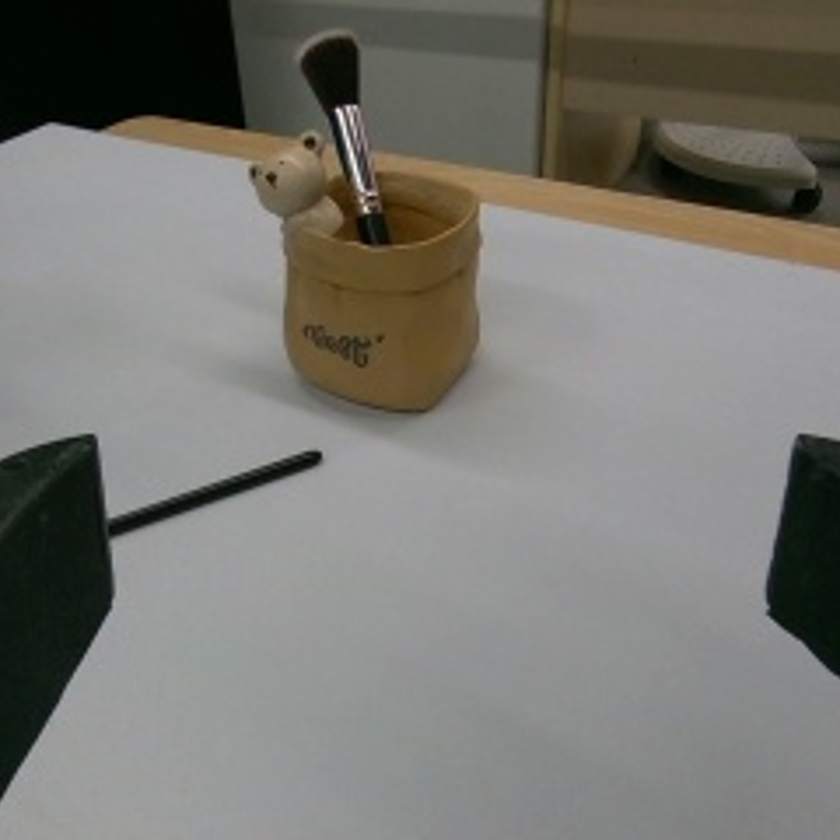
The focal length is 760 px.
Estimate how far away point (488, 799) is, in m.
0.193
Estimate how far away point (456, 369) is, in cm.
31.5
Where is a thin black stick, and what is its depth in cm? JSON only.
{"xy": [155, 512], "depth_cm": 28.0}
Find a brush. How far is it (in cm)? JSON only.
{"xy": [330, 47], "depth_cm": 30.6}
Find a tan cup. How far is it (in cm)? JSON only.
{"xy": [379, 302], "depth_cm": 28.4}
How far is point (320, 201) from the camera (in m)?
0.284
